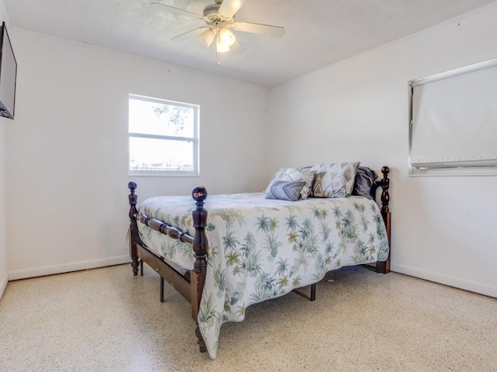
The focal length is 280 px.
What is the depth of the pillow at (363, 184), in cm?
296.5
